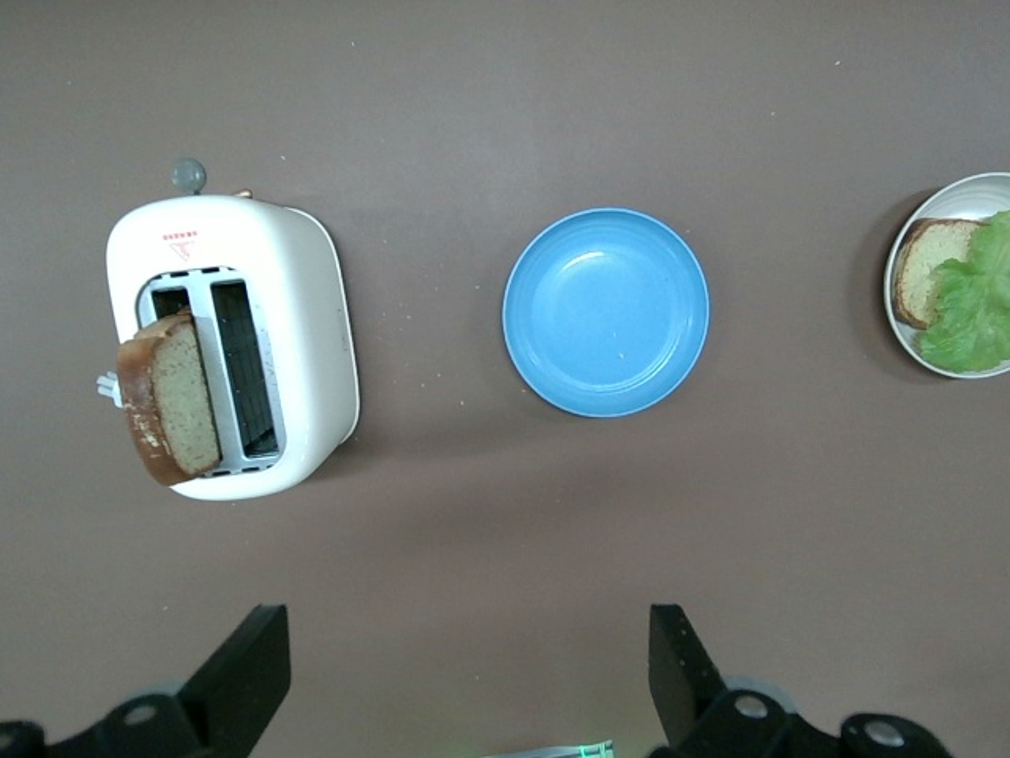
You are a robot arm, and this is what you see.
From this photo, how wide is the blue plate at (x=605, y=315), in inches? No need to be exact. 8 in.
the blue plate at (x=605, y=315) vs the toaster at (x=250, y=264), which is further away The blue plate.
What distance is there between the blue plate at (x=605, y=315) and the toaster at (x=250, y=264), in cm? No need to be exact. 33 cm.
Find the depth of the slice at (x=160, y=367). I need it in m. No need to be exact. 0.38 m.
